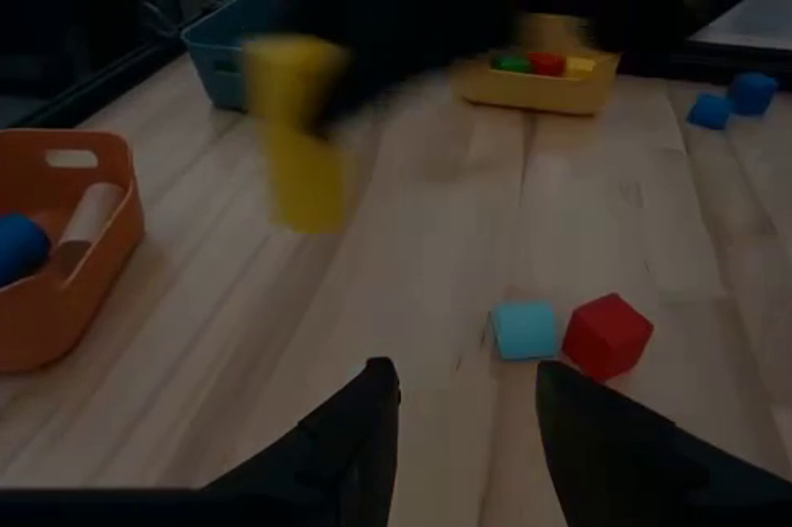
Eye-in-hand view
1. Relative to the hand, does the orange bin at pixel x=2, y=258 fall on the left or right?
left
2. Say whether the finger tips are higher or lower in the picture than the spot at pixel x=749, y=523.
higher
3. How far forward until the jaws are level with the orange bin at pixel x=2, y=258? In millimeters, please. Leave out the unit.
180
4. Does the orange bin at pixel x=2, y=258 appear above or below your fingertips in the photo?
above
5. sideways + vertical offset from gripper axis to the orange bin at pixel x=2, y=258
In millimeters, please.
245 left, 22 down
